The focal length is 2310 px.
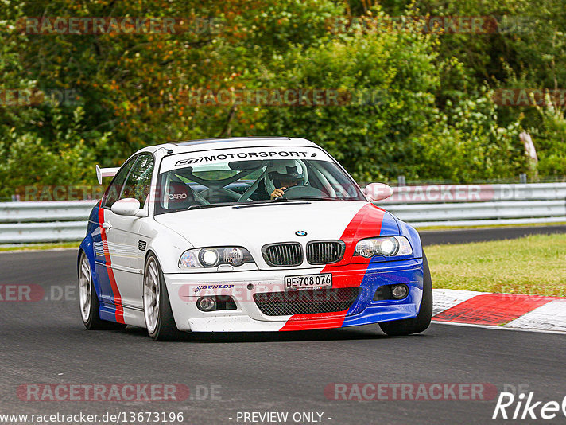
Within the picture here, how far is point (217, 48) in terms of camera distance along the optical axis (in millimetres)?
60279

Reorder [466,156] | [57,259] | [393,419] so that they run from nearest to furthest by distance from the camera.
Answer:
[393,419]
[57,259]
[466,156]

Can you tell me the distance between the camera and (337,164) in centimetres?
2042

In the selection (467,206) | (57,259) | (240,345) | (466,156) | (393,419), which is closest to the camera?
(393,419)

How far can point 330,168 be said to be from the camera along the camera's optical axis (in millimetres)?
20329

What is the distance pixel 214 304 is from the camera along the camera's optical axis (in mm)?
16952

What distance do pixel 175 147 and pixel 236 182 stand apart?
68 centimetres

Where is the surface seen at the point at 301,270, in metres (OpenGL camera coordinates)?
(0.14, -0.42, -16.77)

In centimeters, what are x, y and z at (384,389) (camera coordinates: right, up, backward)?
(57, -100, -1302)

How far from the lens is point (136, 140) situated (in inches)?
2292

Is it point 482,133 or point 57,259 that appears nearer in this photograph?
point 57,259

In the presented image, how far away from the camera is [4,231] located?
43.7 metres

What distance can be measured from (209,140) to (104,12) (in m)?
37.5

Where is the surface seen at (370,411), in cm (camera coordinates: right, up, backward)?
(45, -102, -1184)

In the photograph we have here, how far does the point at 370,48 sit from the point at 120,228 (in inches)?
1658

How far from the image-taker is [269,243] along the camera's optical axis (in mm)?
16875

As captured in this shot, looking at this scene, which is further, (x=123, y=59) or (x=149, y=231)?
(x=123, y=59)

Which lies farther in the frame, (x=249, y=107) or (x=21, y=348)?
(x=249, y=107)

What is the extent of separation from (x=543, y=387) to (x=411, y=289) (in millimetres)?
4613

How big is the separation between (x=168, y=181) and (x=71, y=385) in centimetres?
577

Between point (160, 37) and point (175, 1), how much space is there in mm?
2174

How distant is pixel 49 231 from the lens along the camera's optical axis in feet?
146

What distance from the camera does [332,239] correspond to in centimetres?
1702
